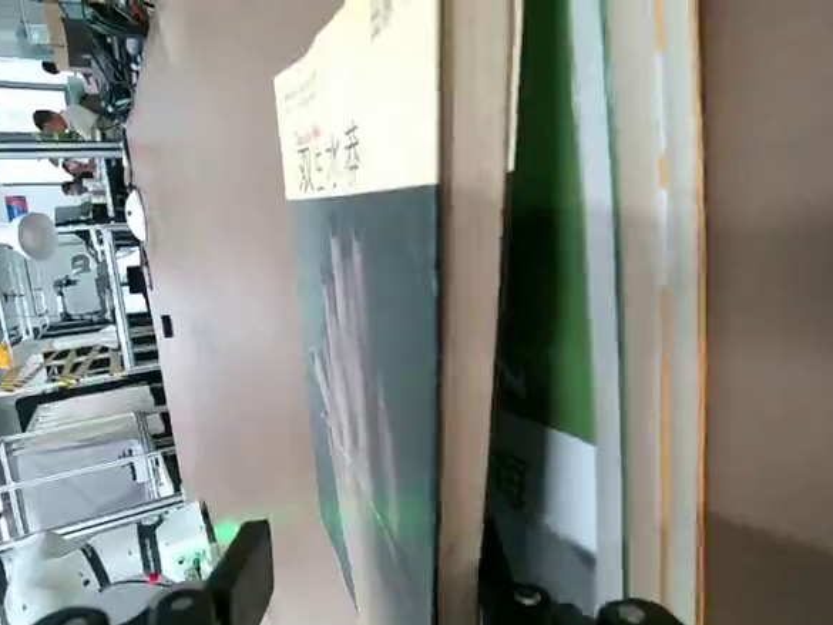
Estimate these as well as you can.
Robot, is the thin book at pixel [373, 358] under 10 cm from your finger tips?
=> yes
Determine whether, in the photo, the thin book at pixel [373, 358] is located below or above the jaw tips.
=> above
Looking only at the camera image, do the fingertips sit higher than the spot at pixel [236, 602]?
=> yes
